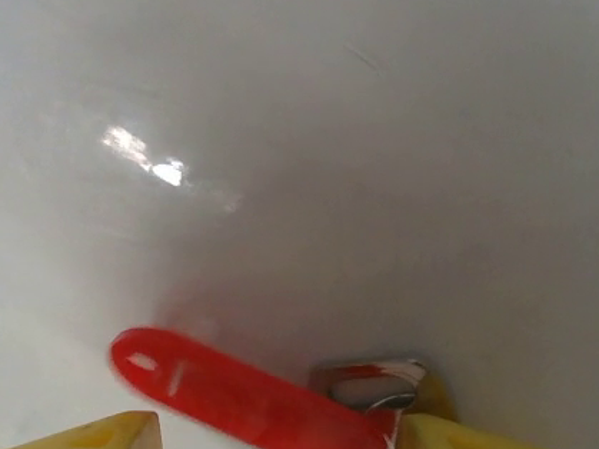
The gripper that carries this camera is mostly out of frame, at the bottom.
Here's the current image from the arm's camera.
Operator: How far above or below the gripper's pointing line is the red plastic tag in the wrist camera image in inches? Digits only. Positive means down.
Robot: -0.3
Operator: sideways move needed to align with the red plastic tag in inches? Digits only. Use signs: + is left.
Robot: 0.4
